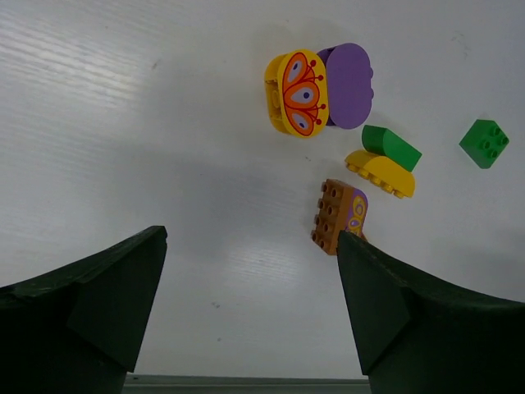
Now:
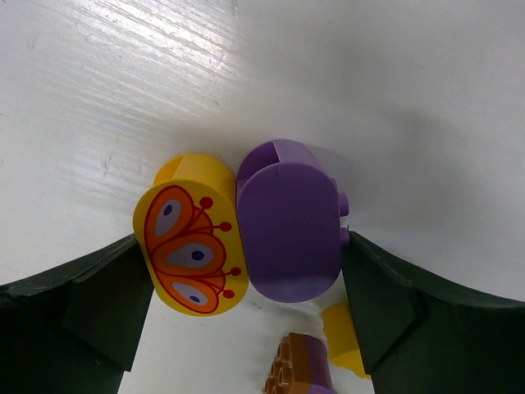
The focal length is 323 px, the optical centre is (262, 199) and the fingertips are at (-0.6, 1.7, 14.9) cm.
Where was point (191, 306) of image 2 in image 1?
[299, 130]
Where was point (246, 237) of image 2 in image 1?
[329, 85]
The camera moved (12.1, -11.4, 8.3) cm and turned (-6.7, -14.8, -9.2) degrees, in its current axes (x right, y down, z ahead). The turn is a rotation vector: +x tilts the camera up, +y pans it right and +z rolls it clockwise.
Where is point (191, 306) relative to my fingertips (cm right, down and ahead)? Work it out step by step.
Same point in image 1: (299, 130)
Lens distortion: small
Without the rotation = (299, 130) rotated by (6.7, 14.8, 9.2) degrees = (406, 97)
Shift in x = 406 - 191 = 215 px
Pixels from centre = 406 - 262 = 144 px
Depth = (focal length * move right - pixels from centre * move ahead) / shift = (323 * 12.1 - 144 * 8.3) / 215 = (3908.3 - 1195.2) / 215 = 2713.1 / 215 = 12.6 cm
Right of the camera = (x - centre x) * depth / focal length = (191 - 262) * 12.6 / 323 = -2.8 cm
Down from the camera = (y - centre y) * depth / focal length = (306 - 199) * 12.6 / 323 = 4.2 cm
From the fingertips = (right, down, depth) - fingertips = (-2.8, 4.2, 12.6) - (-0.6, 1.7, 14.9) = (-2.2, 2.5, -2.3) cm
Between the fingers? maybe
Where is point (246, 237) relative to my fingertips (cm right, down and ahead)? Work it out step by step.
Same point in image 1: (329, 85)
Lens distortion: small
Without the rotation = (329, 85) rotated by (6.7, 14.8, 9.2) degrees = (454, 47)
Shift in x = 454 - 246 = 208 px
Pixels from centre = 454 - 262 = 192 px
Depth = (focal length * move right - pixels from centre * move ahead) / shift = (323 * 12.1 - 192 * 8.3) / 208 = (3908.3 - 1593.6) / 208 = 2314.7 / 208 = 11.1 cm
Right of the camera = (x - centre x) * depth / focal length = (246 - 262) * 11.1 / 323 = -0.5 cm
Down from the camera = (y - centre y) * depth / focal length = (237 - 199) * 11.1 / 323 = 1.3 cm
From the fingertips = (right, down, depth) - fingertips = (-0.5, 1.3, 11.1) - (-0.6, 1.7, 14.9) = (0.1, -0.4, -3.8) cm
Between the fingers? no
